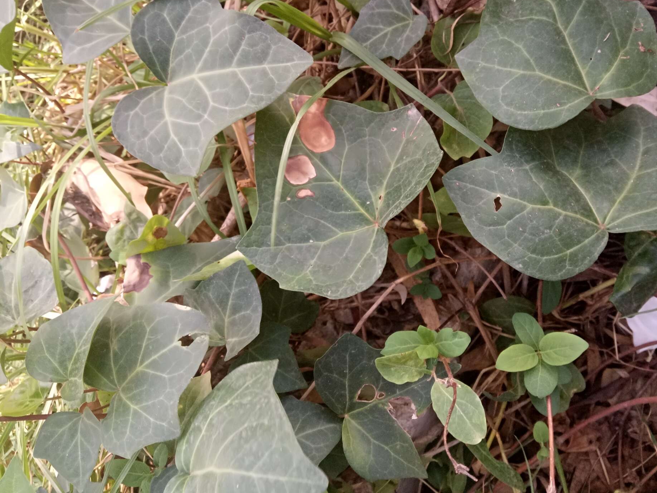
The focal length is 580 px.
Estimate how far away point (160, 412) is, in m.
0.191
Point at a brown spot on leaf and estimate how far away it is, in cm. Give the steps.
Position in the image: (314, 125)
Edges: (304, 96), (323, 151)
Apparent size = sqrt((323 - 304)**2 + (151 - 96)**2) = 58 px
Real size ~ 2.1 cm
Distance = focal length * real size / apparent size = 580 * 2.1 / 58 = 21.0 cm
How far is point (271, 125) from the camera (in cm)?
20.9
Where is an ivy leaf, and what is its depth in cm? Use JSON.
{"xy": [579, 189], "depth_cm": 20.1}
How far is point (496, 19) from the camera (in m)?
0.195
